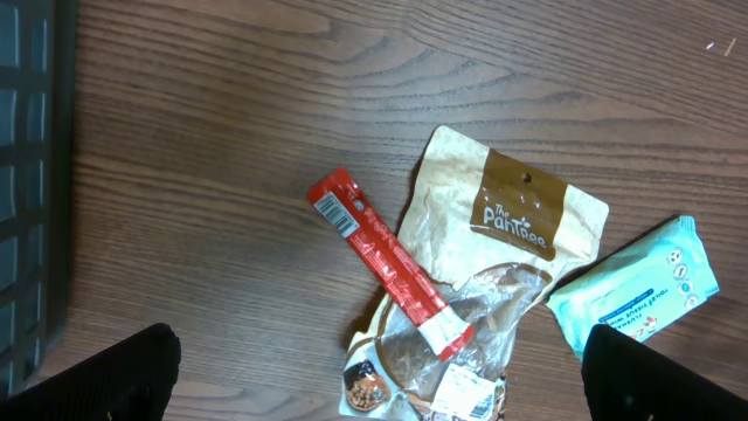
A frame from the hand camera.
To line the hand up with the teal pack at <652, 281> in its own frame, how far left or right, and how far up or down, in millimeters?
The sideways and vertical offset from the gripper's axis to the teal pack at <652, 281> is 217 millimeters to the right and 107 millimeters down.
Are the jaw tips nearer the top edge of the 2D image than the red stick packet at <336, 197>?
No.
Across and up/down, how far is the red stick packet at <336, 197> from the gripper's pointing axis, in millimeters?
It's 27 millimeters to the left and 35 millimeters down in the gripper's frame.
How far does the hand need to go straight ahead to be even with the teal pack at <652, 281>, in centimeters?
17.0 centimeters ahead.
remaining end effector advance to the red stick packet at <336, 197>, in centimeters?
Still 17.1 centimeters.
